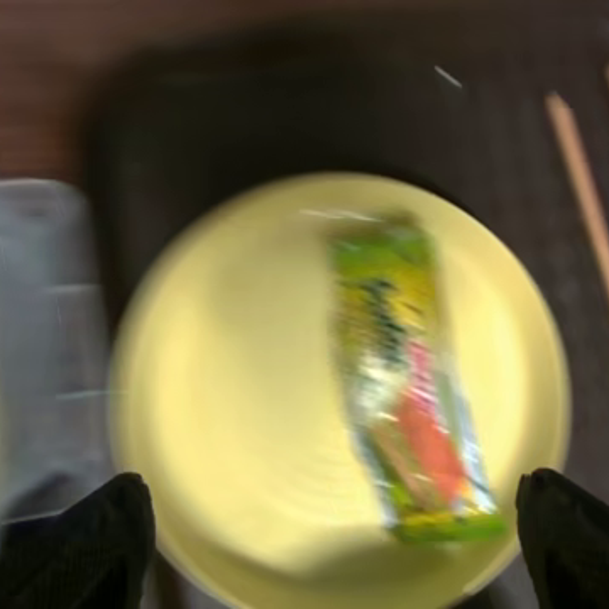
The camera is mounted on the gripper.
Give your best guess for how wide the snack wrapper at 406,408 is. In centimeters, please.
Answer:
4.8 centimeters, roughly.
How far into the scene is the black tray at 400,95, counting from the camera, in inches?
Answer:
Roughly 10.1 inches from the viewpoint.
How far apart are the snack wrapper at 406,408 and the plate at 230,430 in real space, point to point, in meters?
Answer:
Straight line: 0.075 meters.
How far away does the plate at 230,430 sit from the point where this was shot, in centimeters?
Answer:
About 23.4 centimeters from the camera.
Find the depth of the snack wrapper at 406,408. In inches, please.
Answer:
9.2 inches or so.
